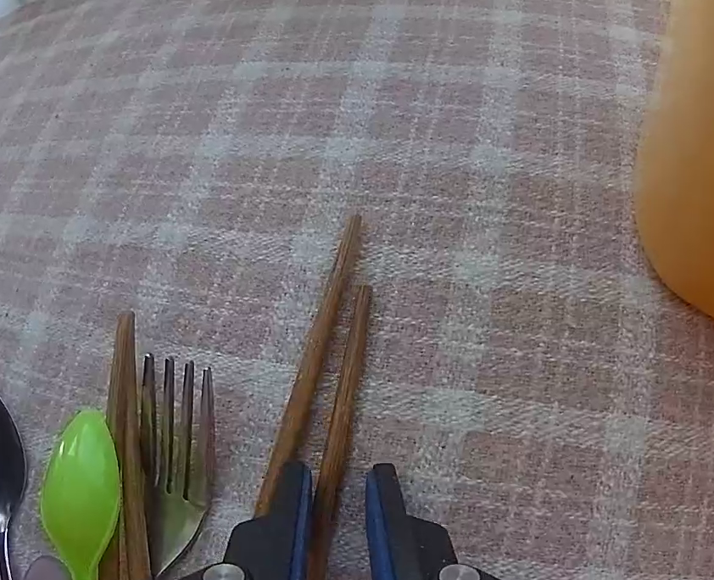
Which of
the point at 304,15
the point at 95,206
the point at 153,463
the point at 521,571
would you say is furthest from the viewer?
the point at 304,15

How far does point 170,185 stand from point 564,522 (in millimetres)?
163

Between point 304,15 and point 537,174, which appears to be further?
point 304,15

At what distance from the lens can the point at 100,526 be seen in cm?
11.0

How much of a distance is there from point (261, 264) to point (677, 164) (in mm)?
118

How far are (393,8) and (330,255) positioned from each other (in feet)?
0.39

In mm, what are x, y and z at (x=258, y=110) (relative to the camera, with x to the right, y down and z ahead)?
(-35, -67, 182)

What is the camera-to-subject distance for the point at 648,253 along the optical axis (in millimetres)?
130

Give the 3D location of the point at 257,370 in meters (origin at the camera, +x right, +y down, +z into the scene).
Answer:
(-0.028, 0.022, 0.141)

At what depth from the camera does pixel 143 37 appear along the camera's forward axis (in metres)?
0.22

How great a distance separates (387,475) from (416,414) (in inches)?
0.80

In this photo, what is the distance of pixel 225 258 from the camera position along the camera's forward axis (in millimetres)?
158

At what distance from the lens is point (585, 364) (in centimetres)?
12.7

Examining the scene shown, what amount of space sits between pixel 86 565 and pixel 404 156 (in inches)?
5.95

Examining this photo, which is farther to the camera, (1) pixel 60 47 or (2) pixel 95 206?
(1) pixel 60 47

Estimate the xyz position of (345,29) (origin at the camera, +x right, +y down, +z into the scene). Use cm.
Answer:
(-0.3, -10.7, 19.4)

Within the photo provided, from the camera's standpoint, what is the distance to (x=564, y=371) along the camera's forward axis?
12.7cm

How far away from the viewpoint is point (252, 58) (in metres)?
0.20

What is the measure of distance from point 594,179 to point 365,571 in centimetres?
13.0

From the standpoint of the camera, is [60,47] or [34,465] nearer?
[34,465]

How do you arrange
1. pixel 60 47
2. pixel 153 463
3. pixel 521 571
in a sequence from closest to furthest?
pixel 521 571 < pixel 153 463 < pixel 60 47

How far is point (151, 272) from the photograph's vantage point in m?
0.16

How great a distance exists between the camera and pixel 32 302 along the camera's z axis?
16.8 centimetres
